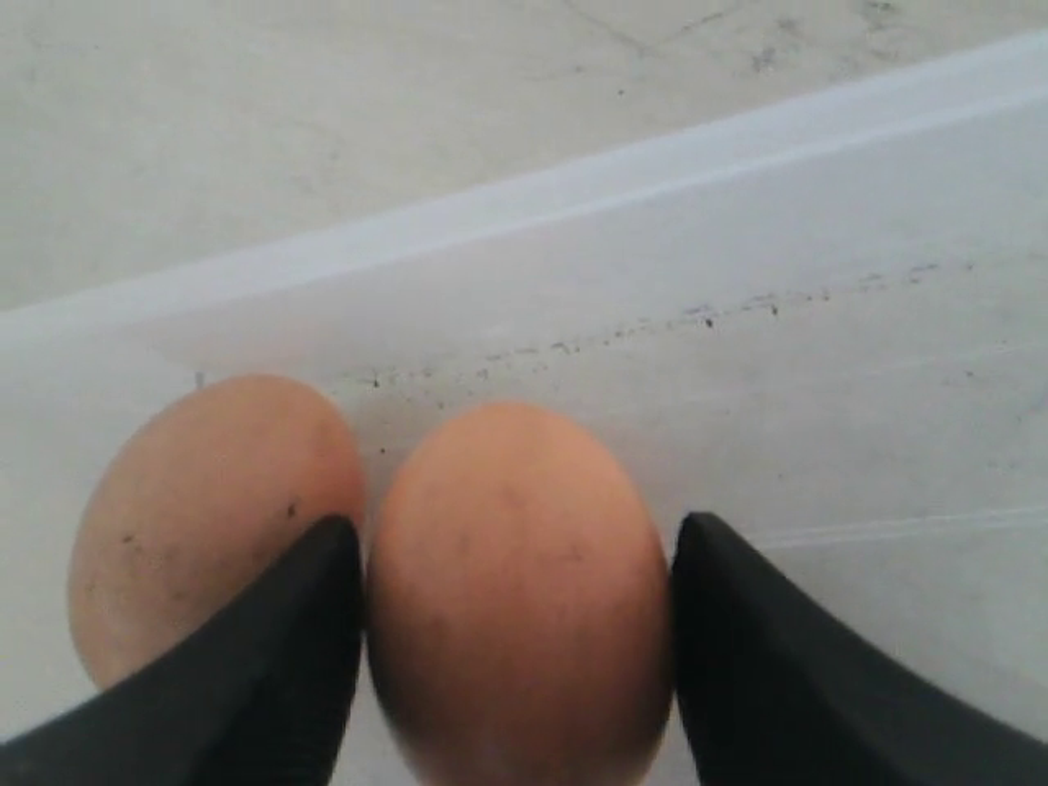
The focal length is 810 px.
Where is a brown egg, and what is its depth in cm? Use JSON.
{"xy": [518, 585], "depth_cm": 9.7}
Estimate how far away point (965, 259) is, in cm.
12.6
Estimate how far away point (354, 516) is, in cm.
12.2
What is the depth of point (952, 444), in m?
0.122
